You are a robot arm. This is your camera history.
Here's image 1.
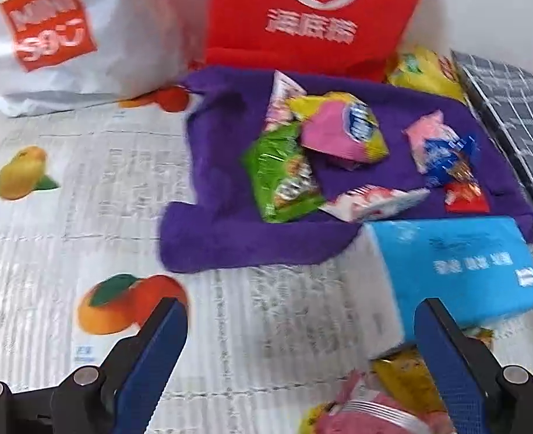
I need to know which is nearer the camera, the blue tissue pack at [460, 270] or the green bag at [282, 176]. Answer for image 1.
the blue tissue pack
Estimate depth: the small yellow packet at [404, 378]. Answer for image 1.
0.212 metres
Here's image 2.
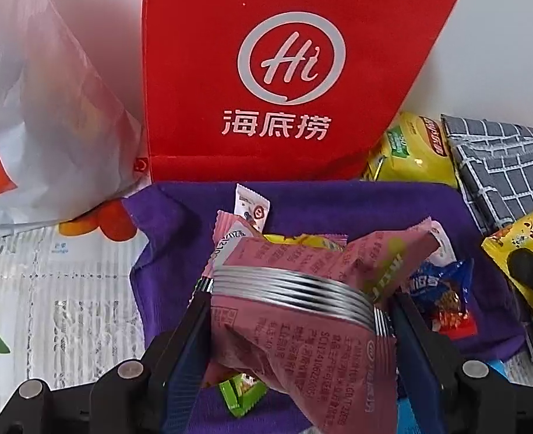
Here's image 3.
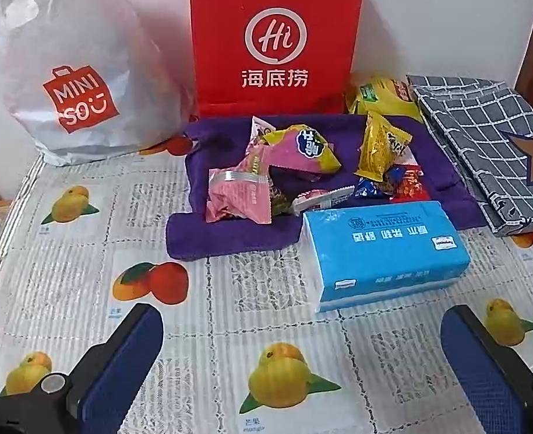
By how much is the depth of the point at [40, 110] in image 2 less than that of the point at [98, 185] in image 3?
0.255 metres
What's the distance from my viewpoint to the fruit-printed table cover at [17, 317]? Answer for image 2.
0.242 metres
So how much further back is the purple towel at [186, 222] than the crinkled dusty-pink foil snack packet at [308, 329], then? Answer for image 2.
0.208 metres
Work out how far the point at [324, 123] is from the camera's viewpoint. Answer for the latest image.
0.520 metres
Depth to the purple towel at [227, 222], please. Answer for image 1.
0.243 metres
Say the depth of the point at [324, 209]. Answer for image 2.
0.358 metres
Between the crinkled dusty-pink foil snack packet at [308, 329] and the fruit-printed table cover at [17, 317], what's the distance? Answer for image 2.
0.275 metres
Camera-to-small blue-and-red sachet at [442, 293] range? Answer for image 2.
0.286 metres
